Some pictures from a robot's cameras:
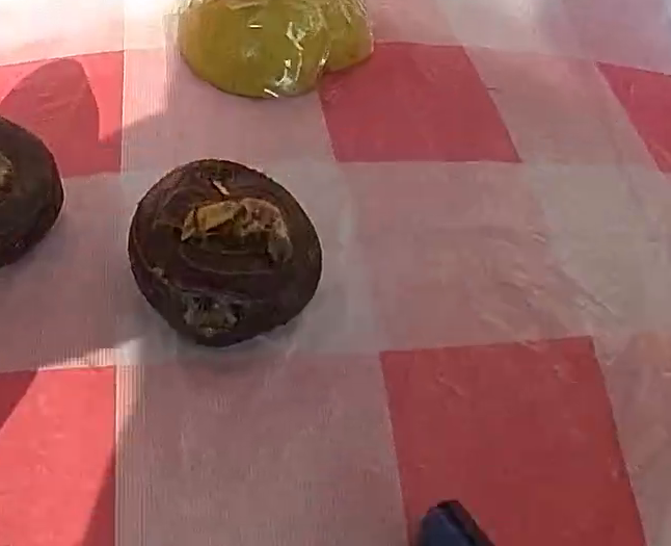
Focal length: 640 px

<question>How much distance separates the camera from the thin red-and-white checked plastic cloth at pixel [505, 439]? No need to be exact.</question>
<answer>Close to 13 centimetres.</answer>
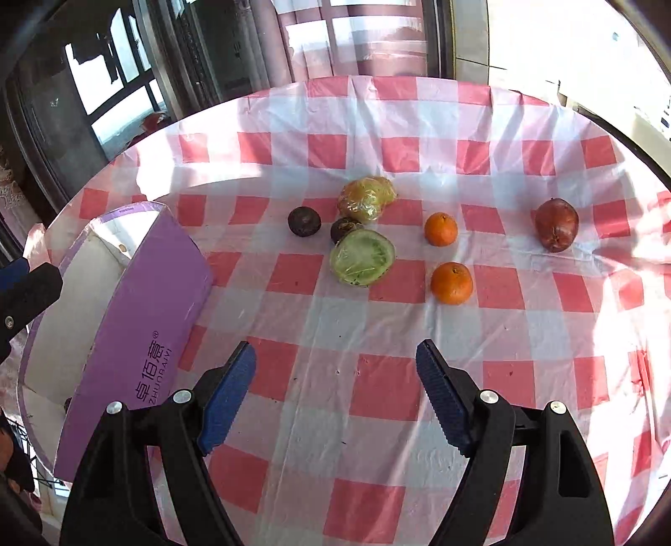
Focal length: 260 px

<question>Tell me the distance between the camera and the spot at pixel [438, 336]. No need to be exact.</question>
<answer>Around 22 centimetres.</answer>
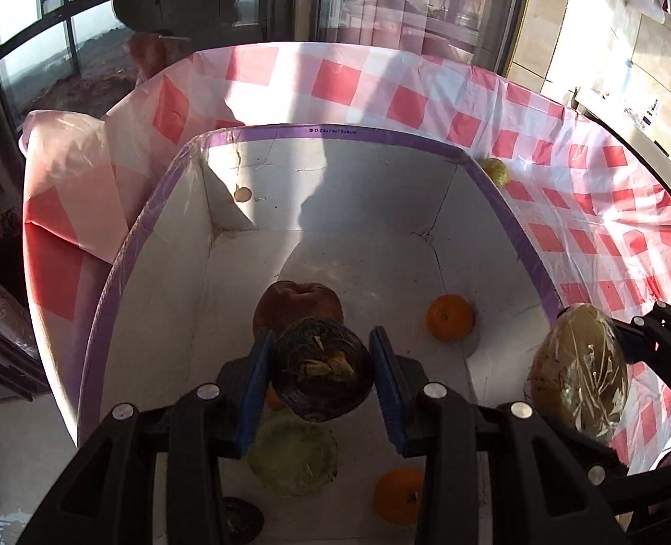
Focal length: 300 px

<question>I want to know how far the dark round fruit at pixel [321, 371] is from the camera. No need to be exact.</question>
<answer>About 10 centimetres from the camera.</answer>
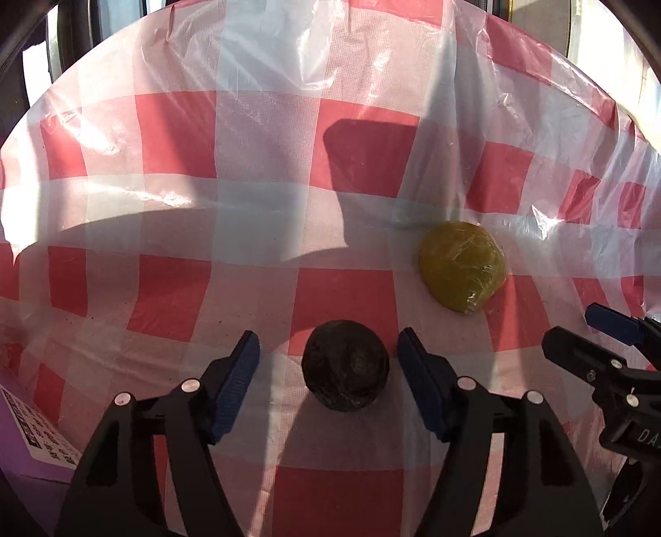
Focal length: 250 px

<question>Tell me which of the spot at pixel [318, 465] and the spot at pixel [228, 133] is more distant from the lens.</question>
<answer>The spot at pixel [228, 133] sits farther back.</answer>
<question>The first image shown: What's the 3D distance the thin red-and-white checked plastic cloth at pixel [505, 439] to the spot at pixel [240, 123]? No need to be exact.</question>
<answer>That's roughly 11 centimetres.</answer>
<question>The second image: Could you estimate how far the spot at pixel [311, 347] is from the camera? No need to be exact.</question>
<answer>The spot at pixel [311, 347] sits about 23 centimetres away.</answer>
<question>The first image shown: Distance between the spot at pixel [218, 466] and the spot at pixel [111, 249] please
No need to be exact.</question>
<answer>Looks like 6 centimetres.</answer>
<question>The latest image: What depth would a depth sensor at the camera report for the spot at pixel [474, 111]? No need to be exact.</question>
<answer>I'd say 11 centimetres.</answer>
